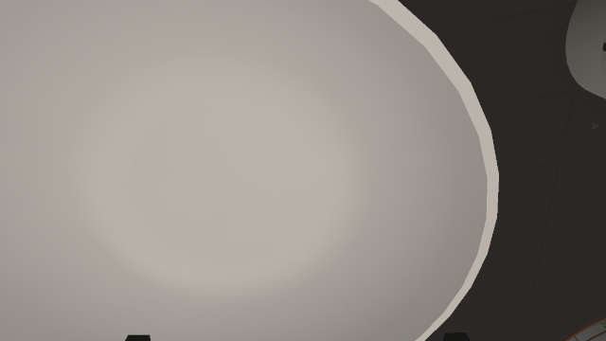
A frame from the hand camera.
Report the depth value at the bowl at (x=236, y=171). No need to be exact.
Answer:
13 cm
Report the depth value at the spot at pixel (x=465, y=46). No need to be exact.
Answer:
11 cm
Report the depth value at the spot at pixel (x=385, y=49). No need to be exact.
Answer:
8 cm
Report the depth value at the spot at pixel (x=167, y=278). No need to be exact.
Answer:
15 cm
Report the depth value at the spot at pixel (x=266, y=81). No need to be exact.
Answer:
11 cm
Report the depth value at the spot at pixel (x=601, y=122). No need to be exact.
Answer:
13 cm
